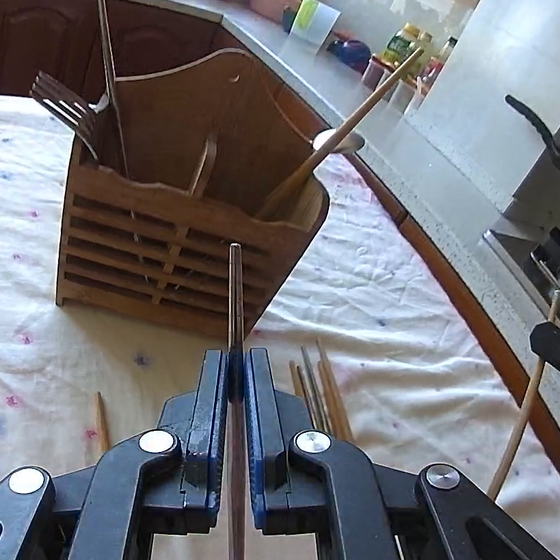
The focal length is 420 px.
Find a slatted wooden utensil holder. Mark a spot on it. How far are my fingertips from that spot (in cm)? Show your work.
Where the fingertips would meet: at (229, 364), depth ≈ 13.1 cm
Slatted wooden utensil holder: at (210, 143), depth ≈ 23.3 cm
Ahead = object depth - fingertip depth = 23.3 - 13.1 = 10.2 cm
Right of the fingertips ≈ -1.1 cm
Down from the fingertips ≈ -9.8 cm
Total distance = √(ahead² + right² + down²) = √(10.2² + (-1.1)² + (-9.8)²) = 14.2 cm
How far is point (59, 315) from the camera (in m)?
0.272
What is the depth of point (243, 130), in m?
0.265
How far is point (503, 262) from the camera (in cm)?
52.3
